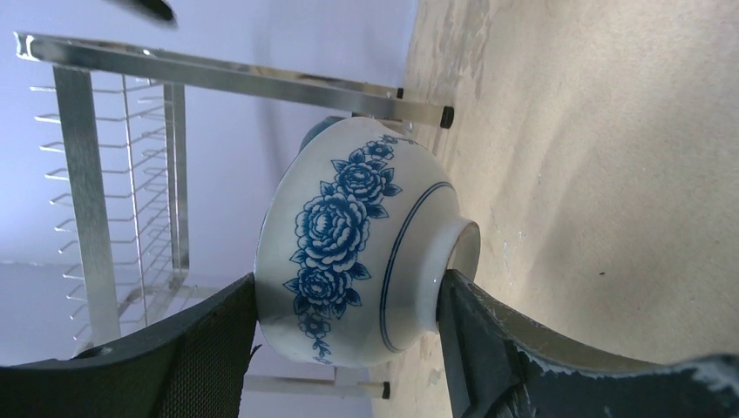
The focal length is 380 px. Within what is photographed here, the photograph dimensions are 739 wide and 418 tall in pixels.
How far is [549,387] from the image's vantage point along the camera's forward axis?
0.057 metres

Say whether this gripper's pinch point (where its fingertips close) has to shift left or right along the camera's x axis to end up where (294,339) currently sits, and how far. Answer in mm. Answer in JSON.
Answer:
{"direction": "left", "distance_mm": 21}

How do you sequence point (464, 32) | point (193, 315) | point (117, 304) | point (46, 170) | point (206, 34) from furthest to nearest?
point (46, 170)
point (206, 34)
point (117, 304)
point (464, 32)
point (193, 315)

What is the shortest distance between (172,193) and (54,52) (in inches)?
12.40

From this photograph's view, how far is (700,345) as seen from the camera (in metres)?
0.126

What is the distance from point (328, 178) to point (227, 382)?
0.231ft

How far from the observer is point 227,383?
0.101 meters

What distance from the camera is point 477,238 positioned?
15.9cm

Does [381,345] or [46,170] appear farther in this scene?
[46,170]

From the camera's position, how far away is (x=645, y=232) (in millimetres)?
150

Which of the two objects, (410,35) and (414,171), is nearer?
(414,171)

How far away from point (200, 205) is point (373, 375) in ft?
1.645

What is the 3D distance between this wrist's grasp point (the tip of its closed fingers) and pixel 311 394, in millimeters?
428

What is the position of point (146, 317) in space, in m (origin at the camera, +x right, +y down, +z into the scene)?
(-0.357, 0.164, 0.580)

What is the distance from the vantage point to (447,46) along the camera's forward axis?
1.372 feet

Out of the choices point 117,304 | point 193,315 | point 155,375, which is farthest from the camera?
point 117,304

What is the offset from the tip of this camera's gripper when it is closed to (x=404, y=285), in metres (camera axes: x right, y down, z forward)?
(0.018, 0.001, -0.016)

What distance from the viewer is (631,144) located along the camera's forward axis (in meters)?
0.161

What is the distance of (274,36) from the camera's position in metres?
0.619

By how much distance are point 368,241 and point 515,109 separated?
18.5cm

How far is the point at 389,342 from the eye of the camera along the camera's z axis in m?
0.140

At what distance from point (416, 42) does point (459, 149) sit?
0.278 metres

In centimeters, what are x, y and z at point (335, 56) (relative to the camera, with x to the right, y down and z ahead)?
(-6.7, -26.9, 64.2)

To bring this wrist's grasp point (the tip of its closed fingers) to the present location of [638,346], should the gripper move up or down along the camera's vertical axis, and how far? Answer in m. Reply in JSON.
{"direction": "down", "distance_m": 0.028}

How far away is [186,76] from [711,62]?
1.225 feet

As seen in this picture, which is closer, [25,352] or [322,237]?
[322,237]

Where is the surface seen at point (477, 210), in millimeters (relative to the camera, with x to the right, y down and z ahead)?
(83, -2, 305)
